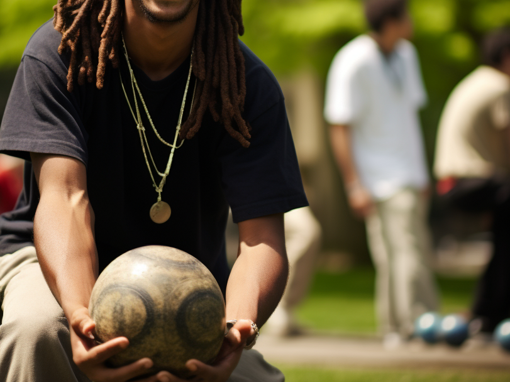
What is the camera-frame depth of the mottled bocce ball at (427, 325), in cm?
698.4
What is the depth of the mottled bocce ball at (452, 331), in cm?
691.0
